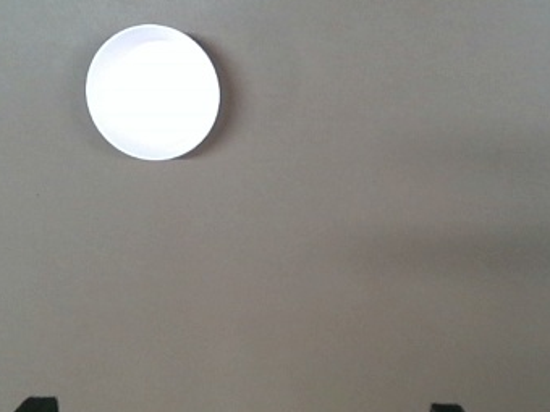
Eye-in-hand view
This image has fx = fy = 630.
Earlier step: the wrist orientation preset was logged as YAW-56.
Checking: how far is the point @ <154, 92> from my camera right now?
Close to 23.4 inches.
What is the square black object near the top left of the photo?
The object near the top left is not square and black; it is round and white.
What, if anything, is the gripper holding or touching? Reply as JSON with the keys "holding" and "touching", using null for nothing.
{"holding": null, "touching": null}
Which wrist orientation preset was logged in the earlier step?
The logged wrist orientation preset was YAW-56.
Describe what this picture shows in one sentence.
A round white dish-like object sits on a plain grey-brown surface, with two small dark tips showing at the bottom edge.
